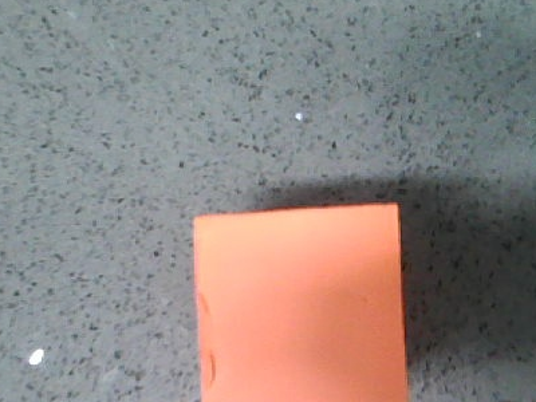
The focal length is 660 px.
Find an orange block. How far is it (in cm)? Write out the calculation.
Location: (300, 288)
Endpoints: (199, 317), (402, 306)
Size in the image = sqrt((402 - 199)^2 + (317 - 306)^2) = 203 px
True size ≈ 6.0 cm
Depth = focal length * true size / size in the image = 660 * 6.0 / 203 = 19.5 cm
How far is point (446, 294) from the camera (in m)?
0.251
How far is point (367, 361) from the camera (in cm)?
19.1
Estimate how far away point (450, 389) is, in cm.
24.9
